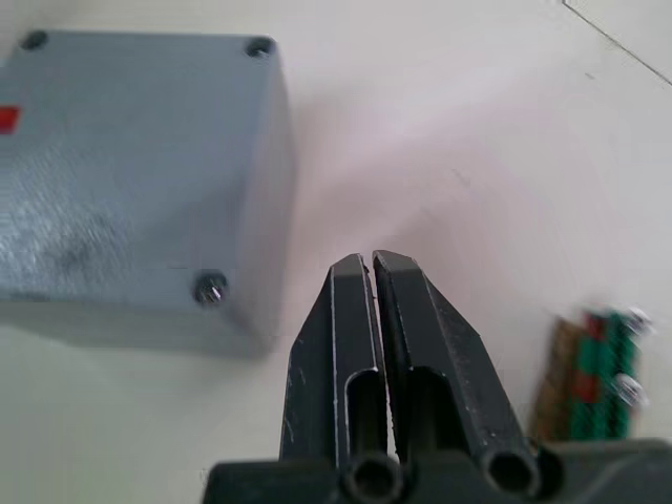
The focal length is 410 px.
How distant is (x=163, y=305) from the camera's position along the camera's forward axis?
82 mm

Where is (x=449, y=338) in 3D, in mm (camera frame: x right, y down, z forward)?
(18, 15, 67)

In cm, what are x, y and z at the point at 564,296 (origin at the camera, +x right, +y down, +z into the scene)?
(7.0, 1.5, 12.7)

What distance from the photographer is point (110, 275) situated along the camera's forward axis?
0.277 feet

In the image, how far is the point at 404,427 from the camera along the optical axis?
2.53 inches

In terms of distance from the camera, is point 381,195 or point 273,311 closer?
point 273,311

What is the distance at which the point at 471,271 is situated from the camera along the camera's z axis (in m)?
0.132

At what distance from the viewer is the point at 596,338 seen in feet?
0.378

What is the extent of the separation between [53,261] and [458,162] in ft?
0.413

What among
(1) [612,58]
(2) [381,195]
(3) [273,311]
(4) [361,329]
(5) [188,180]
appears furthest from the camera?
(1) [612,58]

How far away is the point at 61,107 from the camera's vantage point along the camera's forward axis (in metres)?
0.100

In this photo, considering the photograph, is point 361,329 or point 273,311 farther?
point 273,311

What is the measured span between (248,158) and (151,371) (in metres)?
0.071

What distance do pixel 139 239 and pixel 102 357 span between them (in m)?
0.056

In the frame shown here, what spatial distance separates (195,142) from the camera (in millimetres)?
97

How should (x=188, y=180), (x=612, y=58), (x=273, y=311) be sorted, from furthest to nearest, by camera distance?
(x=612, y=58) → (x=273, y=311) → (x=188, y=180)

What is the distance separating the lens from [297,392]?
63 millimetres

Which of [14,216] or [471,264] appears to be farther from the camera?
[471,264]

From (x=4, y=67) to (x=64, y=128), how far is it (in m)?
0.028

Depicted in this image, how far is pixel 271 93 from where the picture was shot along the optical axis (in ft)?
0.350

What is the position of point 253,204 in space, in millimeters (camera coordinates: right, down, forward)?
(-20, -10, 97)

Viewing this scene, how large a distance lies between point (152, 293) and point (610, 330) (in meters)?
0.116

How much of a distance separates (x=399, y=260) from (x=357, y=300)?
18mm
